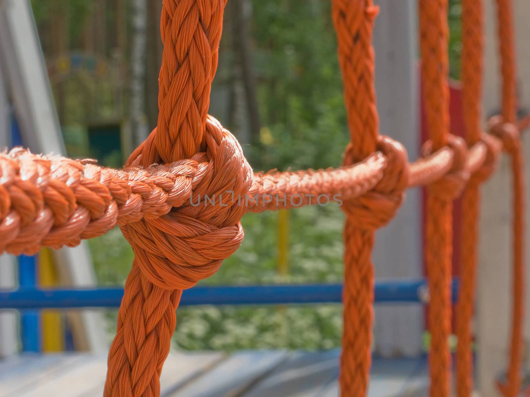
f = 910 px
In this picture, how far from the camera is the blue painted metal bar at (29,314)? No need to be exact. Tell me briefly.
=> About 234 cm from the camera.
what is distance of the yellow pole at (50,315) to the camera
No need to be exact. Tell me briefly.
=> The yellow pole at (50,315) sits about 251 cm away.
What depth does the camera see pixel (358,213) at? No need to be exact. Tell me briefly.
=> It's roughly 134 cm from the lens.
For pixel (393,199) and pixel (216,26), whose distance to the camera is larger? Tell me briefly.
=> Pixel (393,199) is the more distant one.
